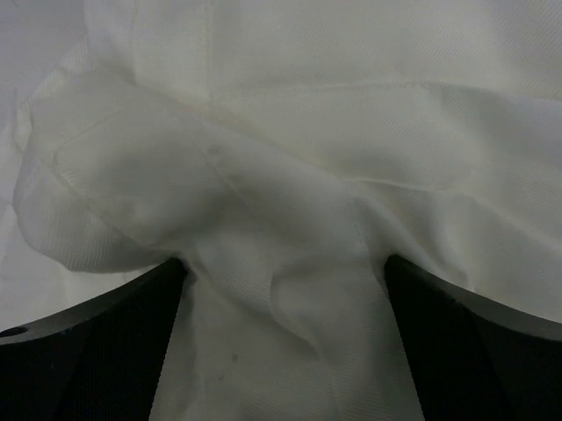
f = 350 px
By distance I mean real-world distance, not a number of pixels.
Prompt: distance between the spot at pixel (40,105) and the spot at pixel (462,309)? Tell me briefly.
Response: Roughly 175 millimetres in a straight line.

Prompt: please estimate depth for the spot at pixel (522,15)
Answer in a sentence.
Response: That's 129 millimetres.

Prompt: I'm wondering how far the spot at pixel (396,110) is from the spot at pixel (460,71). Tell me briefly.
Response: 29 millimetres or so.

Prompt: If you measured from the camera, would the spot at pixel (462,309) or the spot at pixel (460,71) be closer? Answer in a sentence.
Response: It's the spot at pixel (462,309).

Prompt: is the spot at pixel (396,110) further away than 70 millimetres from cam
Response: Yep

